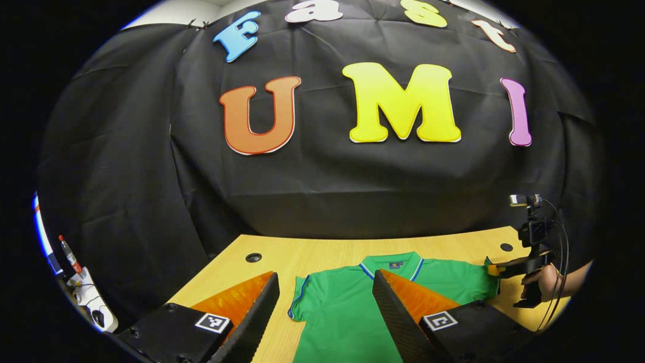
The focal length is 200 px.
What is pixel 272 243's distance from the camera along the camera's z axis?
59.9 centimetres

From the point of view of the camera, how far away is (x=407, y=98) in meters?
0.474

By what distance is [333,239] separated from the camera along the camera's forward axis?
2.021ft

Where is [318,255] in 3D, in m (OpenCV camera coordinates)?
(-0.013, 0.242, 0.518)

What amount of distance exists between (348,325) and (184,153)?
793 millimetres

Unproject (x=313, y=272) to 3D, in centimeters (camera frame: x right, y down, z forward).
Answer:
(-2.4, 26.4, 44.3)

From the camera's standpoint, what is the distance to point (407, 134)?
0.496 metres

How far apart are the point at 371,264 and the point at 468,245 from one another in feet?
1.080

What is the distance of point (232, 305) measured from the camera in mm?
82

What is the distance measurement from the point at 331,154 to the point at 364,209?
21.2cm

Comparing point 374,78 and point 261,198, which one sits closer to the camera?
point 374,78

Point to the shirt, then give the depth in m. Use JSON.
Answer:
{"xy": [342, 333], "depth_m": 0.242}

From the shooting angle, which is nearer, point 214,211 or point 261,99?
point 261,99

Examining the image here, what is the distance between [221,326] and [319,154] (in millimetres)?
532

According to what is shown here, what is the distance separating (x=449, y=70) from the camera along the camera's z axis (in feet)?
1.367

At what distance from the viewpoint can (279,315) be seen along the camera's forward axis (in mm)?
297

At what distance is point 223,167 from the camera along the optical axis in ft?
2.029

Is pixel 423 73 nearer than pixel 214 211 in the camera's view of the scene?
Yes
